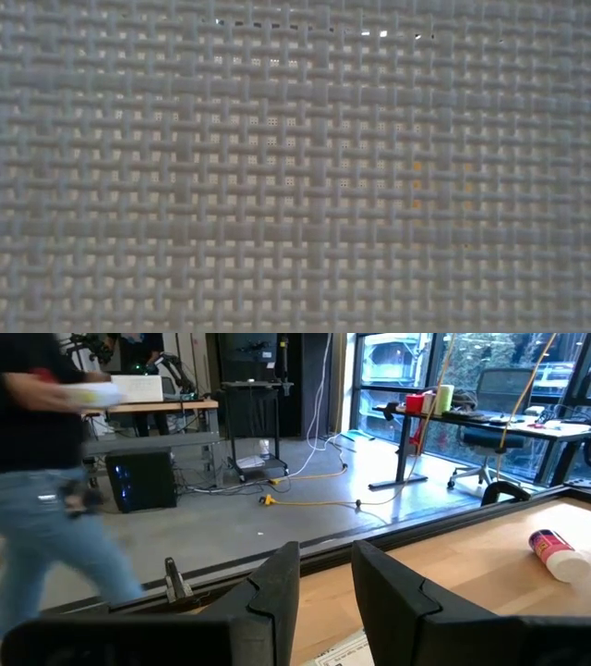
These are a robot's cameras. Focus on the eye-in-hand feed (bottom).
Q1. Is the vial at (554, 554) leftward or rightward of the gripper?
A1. right

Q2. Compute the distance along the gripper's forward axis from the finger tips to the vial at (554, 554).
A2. 25.5 centimeters

